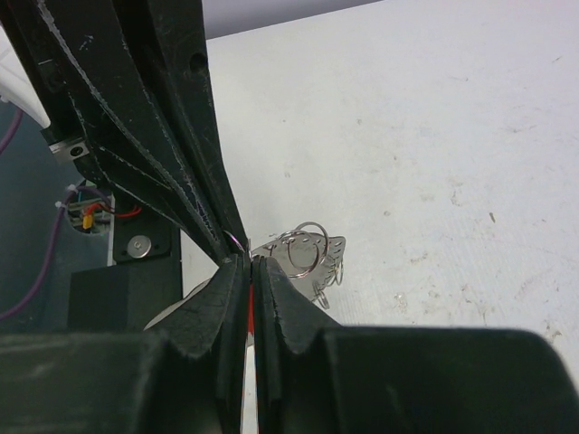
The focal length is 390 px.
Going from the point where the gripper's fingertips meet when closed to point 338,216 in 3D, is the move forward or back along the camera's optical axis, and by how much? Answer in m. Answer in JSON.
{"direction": "forward", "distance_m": 0.306}

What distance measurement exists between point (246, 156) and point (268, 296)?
16.49 inches

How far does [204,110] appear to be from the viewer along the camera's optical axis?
0.150 metres

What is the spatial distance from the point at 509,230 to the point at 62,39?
44.3 centimetres

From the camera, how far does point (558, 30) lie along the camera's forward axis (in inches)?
21.96

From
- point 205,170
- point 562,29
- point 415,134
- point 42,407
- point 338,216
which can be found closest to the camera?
point 42,407

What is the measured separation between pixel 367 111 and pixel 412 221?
16.6 cm

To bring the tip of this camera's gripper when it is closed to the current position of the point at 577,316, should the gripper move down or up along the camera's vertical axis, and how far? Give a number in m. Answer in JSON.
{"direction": "down", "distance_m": 0.076}

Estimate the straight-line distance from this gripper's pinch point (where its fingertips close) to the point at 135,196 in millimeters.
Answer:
70

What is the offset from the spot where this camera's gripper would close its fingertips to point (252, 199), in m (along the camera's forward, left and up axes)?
(0.327, 0.030, 0.039)

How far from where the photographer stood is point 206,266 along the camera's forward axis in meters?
0.439

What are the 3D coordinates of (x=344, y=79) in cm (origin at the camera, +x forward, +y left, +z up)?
(55.3, -7.5, 19.2)

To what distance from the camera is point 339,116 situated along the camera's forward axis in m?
0.523

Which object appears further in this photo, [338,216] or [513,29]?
[513,29]

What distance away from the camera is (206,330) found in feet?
0.253

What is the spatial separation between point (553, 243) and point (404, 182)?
160mm

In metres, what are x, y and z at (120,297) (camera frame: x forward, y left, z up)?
(0.426, 0.189, -0.090)

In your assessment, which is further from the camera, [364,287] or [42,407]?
[364,287]

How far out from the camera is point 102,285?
1.425 ft

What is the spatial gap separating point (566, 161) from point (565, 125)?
2.11 inches

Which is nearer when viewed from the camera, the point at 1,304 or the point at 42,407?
the point at 42,407

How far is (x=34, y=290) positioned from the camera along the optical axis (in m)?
0.439

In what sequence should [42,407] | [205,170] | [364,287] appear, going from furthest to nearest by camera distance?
1. [364,287]
2. [205,170]
3. [42,407]

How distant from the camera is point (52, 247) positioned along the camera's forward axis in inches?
18.22

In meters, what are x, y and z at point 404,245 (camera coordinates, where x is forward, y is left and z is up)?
(0.433, -0.123, -0.031)

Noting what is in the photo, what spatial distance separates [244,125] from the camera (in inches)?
20.90

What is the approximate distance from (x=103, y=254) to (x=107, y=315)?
3.04 inches
